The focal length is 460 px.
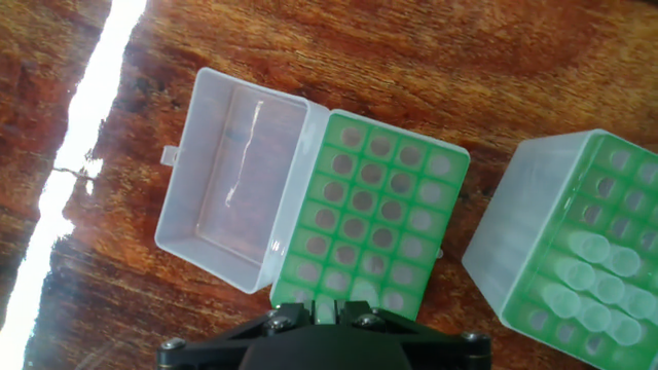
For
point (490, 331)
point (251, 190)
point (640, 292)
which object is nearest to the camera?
point (640, 292)

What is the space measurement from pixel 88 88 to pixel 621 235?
16.11 inches

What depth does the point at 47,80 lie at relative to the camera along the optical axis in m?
0.401

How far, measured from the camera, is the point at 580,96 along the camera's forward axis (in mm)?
379

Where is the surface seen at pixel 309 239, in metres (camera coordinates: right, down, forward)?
(-0.013, 0.034, 0.266)

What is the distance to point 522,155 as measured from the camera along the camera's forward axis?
363 mm

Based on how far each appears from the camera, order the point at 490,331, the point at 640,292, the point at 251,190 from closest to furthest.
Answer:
the point at 640,292 < the point at 251,190 < the point at 490,331

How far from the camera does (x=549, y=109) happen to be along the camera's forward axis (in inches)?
15.00

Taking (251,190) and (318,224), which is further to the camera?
(251,190)

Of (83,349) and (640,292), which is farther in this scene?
(83,349)

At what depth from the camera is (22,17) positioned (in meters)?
0.398

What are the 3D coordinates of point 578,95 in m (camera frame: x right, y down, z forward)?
(0.200, -0.070, 0.379)

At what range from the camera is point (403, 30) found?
0.382m

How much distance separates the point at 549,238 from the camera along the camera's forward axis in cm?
26.2

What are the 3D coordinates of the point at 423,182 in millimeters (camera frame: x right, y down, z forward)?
(52, 1, 263)

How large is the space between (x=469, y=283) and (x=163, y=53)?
324mm

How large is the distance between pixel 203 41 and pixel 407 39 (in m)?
0.171

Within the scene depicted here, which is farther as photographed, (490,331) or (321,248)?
(490,331)

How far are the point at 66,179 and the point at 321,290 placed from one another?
0.274 meters

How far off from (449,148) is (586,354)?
0.139 metres

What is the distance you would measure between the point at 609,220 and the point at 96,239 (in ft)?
1.289

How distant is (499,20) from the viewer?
378 mm

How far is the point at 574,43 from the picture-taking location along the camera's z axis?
0.376m
